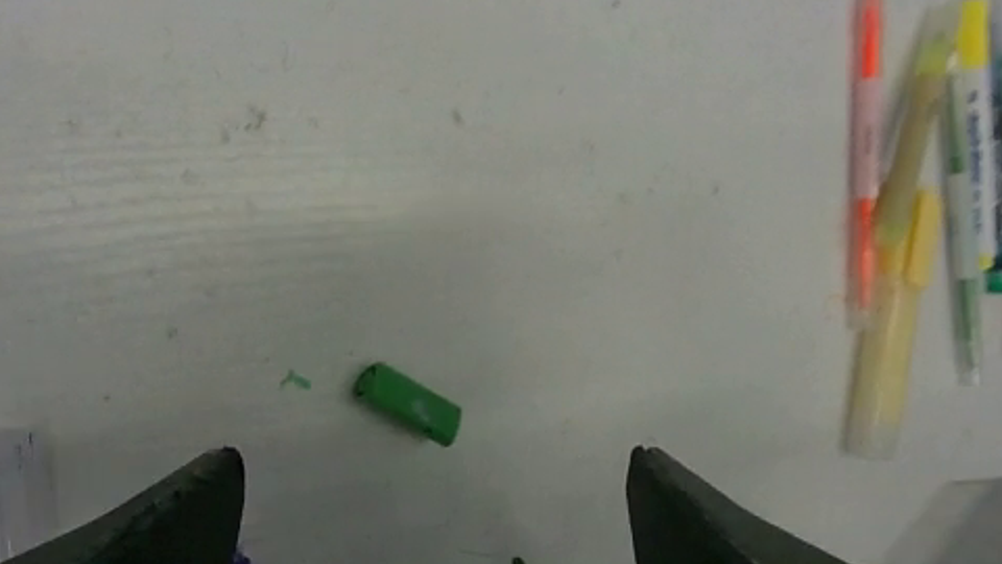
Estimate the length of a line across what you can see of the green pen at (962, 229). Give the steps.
Physical size ≈ 15.1 cm
Endpoints: (953, 61), (972, 384)
Apparent size = sqrt((972 - 953)^2 + (384 - 61)^2) = 324 px
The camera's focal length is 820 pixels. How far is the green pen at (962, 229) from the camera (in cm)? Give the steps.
Distance = focal length * physical size / apparent size = 820 * 15.1 / 324 = 38.2 cm
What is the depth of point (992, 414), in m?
0.403
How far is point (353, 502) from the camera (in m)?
0.227
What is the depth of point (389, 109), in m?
0.227
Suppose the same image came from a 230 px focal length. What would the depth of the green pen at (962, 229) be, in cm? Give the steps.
Distance = focal length * physical size / apparent size = 230 * 15.1 / 324 = 10.7 cm
